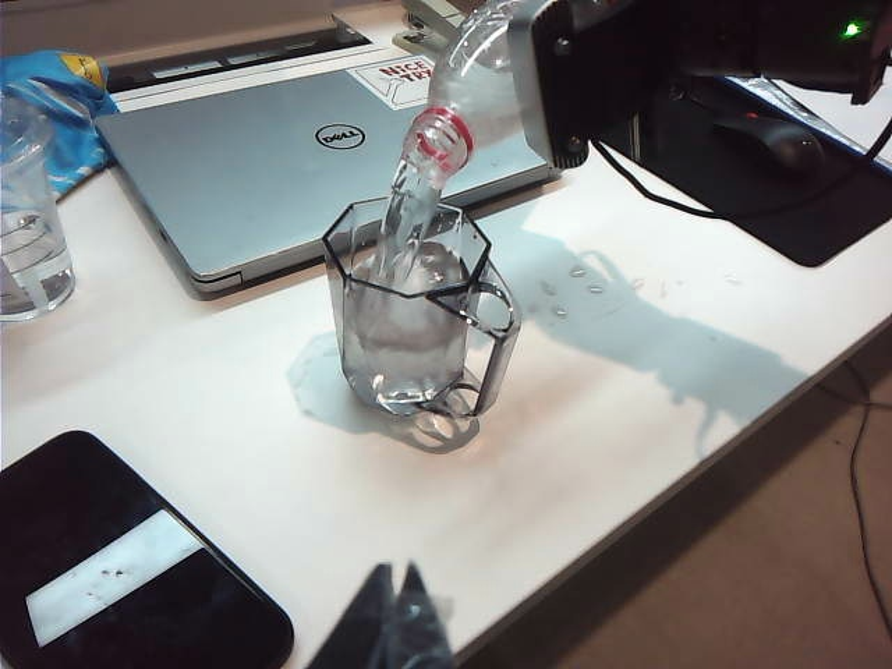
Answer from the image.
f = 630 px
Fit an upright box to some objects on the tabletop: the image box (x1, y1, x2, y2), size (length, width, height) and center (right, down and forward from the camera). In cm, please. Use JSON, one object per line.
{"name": "clear glass mug", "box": [323, 198, 520, 417], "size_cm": [9.7, 7.3, 10.3], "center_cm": [-1.3, -0.6, 34.1]}

